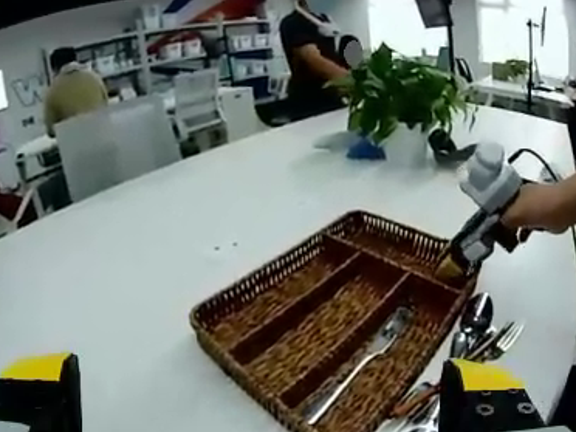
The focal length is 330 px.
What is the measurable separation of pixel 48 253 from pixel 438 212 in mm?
891

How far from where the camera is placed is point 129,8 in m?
4.07

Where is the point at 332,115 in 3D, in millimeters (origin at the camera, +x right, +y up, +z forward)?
(219, 485, 1532)

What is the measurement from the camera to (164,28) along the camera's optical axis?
4.27m

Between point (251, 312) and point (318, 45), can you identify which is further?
point (318, 45)

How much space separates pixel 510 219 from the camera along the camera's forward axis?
33.3 cm

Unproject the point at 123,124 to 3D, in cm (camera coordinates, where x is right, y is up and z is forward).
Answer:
(-60.6, 33.6, 106.9)

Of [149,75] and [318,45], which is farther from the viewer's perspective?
[149,75]

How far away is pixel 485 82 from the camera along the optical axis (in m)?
2.93

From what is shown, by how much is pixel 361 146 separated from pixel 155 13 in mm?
4819

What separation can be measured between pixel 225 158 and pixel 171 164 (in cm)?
19.9

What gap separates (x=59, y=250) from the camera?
0.64 meters

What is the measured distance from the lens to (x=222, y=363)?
0.35 metres

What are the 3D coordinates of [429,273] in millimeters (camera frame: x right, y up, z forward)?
(225, -91, 480)

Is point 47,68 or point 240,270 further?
point 47,68

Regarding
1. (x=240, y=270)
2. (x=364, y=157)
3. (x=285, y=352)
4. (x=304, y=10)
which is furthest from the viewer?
(x=304, y=10)

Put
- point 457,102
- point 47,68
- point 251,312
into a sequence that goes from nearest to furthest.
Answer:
point 251,312
point 457,102
point 47,68

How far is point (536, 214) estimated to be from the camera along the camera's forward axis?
304 millimetres

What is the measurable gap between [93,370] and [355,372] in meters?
0.34

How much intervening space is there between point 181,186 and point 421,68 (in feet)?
2.39

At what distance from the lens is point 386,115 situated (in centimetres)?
79.3

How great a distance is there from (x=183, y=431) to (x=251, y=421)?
0.08 metres

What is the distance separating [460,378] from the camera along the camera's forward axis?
3.41 inches
